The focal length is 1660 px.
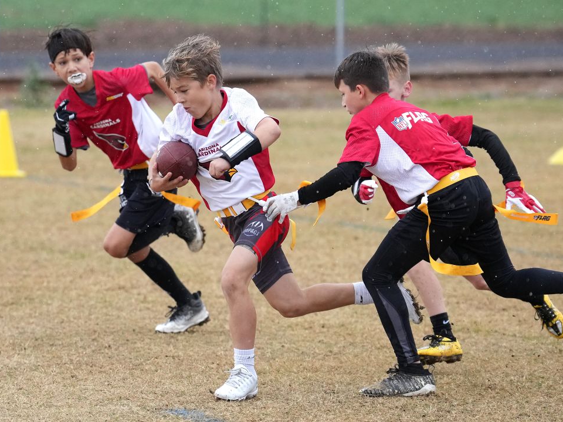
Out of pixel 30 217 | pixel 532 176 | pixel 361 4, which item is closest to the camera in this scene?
pixel 30 217

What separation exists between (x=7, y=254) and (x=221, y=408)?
7193 mm

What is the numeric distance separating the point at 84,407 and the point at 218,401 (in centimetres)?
61

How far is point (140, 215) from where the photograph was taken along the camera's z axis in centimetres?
1002

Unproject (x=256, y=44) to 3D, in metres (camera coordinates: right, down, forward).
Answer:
(-0.65, -4.34, 43.36)

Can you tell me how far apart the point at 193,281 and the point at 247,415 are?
18.0 feet

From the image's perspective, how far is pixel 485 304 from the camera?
1125cm

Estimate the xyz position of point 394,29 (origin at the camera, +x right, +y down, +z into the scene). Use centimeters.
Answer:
(299, -479, 4380)

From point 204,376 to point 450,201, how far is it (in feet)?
5.45

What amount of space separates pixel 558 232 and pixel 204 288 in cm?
453

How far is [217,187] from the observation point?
320 inches

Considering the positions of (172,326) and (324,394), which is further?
(172,326)

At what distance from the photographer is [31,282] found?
1244 cm

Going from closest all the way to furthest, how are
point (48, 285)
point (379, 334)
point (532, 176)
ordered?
point (379, 334)
point (48, 285)
point (532, 176)

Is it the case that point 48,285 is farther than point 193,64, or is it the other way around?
point 48,285

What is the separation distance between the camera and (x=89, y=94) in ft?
33.5

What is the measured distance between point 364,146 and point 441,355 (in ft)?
4.56

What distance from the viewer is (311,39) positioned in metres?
43.6

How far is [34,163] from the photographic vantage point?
23994 millimetres

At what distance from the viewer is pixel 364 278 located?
7784 millimetres

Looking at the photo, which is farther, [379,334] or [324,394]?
[379,334]

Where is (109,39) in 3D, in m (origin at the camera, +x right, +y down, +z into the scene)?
(-4.60, -4.59, 44.48)

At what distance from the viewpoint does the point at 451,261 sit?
28.6ft
